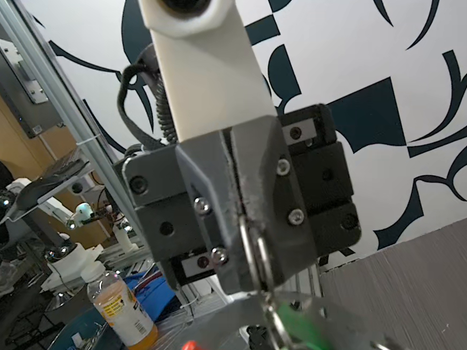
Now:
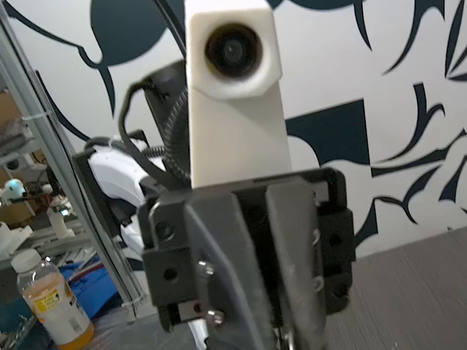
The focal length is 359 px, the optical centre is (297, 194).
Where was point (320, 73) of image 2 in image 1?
[342, 59]
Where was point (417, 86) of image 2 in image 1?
[447, 54]
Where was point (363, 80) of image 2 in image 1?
[387, 58]
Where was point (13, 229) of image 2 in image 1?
[87, 248]
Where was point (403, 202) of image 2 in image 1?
[447, 179]
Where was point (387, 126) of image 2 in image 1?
[420, 102]
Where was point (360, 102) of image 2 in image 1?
[386, 80]
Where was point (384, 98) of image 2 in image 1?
[412, 73]
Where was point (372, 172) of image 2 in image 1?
[410, 152]
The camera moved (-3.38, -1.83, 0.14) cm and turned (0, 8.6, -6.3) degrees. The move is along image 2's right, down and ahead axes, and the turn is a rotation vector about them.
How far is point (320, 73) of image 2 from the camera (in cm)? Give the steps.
In image 1: (342, 59)
Lens distortion: small, but non-square pixels can throw off triangulation
Depth: about 65.5 cm
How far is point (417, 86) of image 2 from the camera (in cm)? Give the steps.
In image 1: (447, 54)
Lens distortion: small, but non-square pixels can throw off triangulation
Depth: about 69.4 cm
